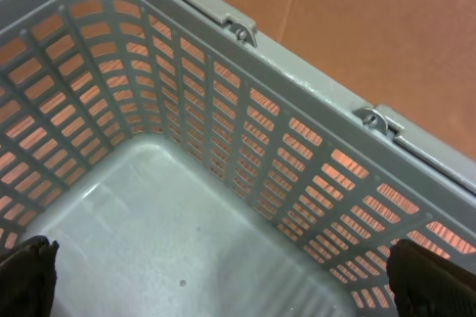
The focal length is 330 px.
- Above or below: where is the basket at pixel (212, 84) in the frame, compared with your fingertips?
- Above.
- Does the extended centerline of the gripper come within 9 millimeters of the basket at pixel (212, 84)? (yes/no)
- No.
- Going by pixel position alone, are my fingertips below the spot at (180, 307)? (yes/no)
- No.
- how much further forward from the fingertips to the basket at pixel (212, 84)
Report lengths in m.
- 0.209 meters.
